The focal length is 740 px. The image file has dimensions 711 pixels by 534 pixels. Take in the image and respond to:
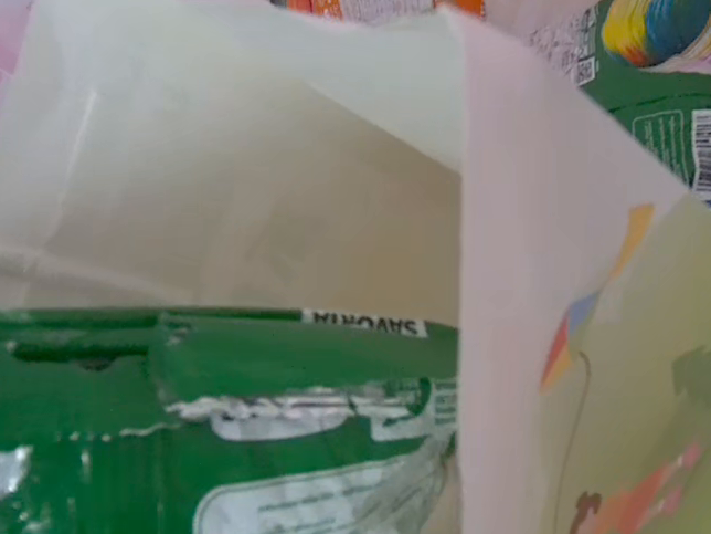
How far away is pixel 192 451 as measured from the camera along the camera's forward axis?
11.0 cm

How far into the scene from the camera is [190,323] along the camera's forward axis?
12.2 centimetres

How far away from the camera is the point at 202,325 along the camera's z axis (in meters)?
0.12

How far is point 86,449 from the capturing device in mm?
105

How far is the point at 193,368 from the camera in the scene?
115 millimetres

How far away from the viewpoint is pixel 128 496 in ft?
0.35
